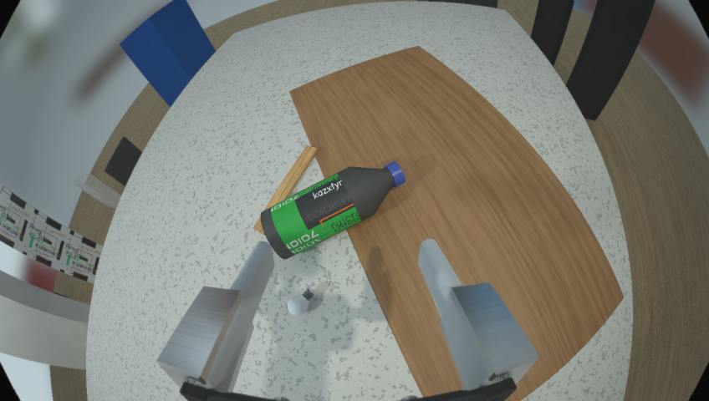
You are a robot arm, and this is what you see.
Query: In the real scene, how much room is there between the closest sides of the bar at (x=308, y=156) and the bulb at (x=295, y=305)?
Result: 10.1 cm
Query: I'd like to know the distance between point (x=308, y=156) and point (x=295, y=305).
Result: 22.0 cm
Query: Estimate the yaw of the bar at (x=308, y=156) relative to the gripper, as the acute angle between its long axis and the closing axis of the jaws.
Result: 62°
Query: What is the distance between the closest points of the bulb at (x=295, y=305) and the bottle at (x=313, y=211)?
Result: 4.2 cm
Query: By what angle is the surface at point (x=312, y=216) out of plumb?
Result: 59°
